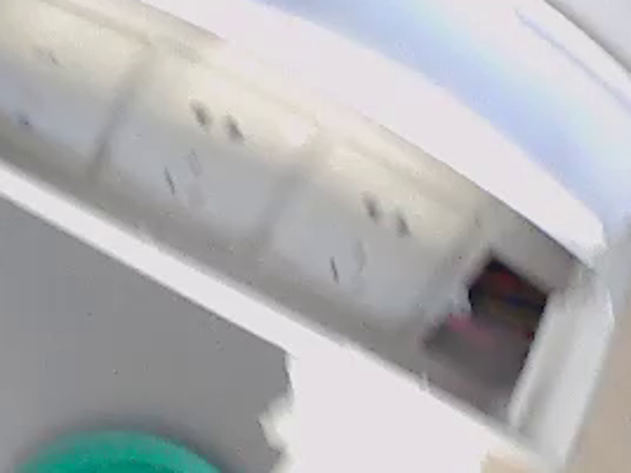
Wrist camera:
nearest to cam (the spot at [151, 92]|the spot at [519, 3]): the spot at [519, 3]
the spot at [12, 229] vs the spot at [24, 114] farther: the spot at [24, 114]
the spot at [29, 149] distance from viewpoint: 31.2 centimeters
